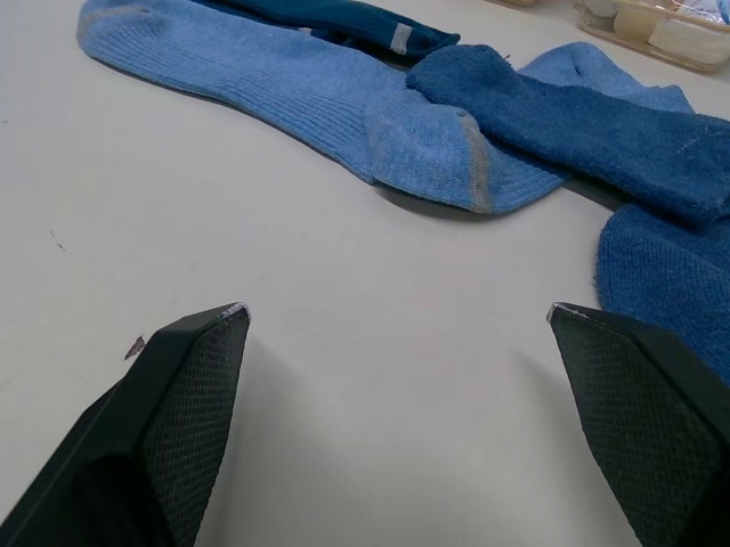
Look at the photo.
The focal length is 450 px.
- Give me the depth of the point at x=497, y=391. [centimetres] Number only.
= 10.9
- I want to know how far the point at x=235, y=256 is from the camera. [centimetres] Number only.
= 12.9
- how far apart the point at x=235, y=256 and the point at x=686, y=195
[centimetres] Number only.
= 15.9
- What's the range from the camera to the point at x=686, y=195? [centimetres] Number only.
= 16.0
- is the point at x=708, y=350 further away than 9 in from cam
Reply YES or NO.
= NO
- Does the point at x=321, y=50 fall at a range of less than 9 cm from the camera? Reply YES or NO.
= NO
